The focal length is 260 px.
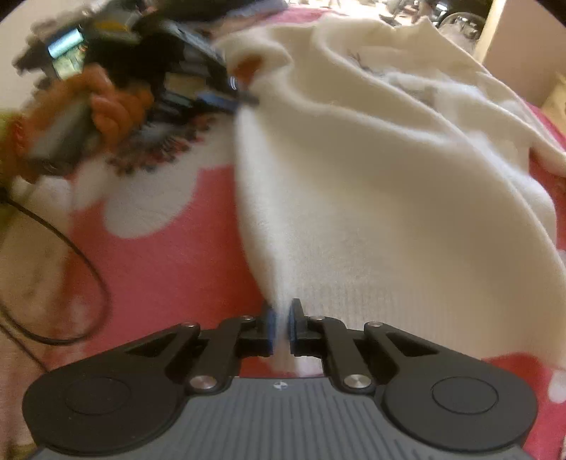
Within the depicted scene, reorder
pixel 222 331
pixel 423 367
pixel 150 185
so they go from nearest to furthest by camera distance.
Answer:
1. pixel 423 367
2. pixel 222 331
3. pixel 150 185

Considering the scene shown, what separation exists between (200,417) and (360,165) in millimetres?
186

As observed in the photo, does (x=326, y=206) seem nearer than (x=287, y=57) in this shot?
Yes

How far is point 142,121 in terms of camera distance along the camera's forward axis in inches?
9.17

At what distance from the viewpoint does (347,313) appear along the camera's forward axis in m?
0.148

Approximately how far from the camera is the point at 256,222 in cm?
16.5

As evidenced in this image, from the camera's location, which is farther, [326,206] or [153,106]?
[153,106]

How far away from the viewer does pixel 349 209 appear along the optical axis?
7.01 inches

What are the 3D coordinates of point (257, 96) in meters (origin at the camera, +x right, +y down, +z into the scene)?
(-0.029, -0.163, 0.254)

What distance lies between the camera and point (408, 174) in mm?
174

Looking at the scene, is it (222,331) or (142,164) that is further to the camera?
(142,164)

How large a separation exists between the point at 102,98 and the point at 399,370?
28.7 cm

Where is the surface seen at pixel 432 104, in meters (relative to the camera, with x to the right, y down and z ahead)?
(0.175, -0.167, 0.243)

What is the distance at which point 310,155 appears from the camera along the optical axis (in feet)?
0.659

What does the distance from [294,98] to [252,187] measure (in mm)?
130

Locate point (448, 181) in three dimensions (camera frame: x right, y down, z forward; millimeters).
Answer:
(127, -50, 171)

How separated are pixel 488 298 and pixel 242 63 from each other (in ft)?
1.196

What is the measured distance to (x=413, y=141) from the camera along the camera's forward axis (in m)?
0.178

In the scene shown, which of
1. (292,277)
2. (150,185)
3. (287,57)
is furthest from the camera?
(287,57)

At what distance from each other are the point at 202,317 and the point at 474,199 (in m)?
0.221

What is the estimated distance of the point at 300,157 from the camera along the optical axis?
20.2 centimetres

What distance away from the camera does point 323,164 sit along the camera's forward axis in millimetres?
195

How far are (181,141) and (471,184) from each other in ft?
0.884
